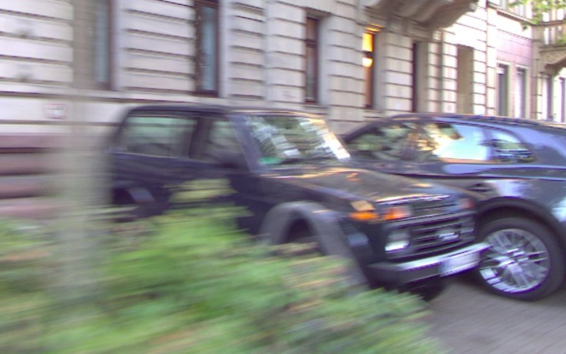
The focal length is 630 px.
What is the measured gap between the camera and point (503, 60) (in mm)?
22037

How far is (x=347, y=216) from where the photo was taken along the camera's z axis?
4.62m

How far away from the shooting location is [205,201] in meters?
5.39

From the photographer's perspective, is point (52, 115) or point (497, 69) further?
point (497, 69)

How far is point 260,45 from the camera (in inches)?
471

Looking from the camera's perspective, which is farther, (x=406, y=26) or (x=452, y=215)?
(x=406, y=26)

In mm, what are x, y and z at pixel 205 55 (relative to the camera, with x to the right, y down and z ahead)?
(-1430, -2156, 11543)

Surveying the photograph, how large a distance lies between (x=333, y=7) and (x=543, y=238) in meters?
8.48

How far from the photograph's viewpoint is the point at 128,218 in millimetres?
5991

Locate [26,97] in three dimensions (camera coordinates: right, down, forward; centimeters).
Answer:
(-344, -103, 798)

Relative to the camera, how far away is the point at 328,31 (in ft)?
45.2

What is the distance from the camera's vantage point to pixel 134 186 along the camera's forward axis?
5875 millimetres

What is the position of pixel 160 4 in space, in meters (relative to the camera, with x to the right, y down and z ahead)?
(-1.95, -2.68, 9.86)

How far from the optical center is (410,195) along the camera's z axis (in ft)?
15.7

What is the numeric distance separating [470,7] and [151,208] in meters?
13.8

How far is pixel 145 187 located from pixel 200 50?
18.9 feet

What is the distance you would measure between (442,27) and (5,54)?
13.1 m

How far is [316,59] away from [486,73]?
27.0ft

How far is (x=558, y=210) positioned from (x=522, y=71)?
61.2 ft

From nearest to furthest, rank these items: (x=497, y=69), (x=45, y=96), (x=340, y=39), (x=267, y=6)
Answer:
(x=45, y=96) < (x=267, y=6) < (x=340, y=39) < (x=497, y=69)

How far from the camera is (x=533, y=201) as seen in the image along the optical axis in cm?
625

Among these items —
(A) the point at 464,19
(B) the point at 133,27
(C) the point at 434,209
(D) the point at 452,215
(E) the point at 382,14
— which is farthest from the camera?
(A) the point at 464,19
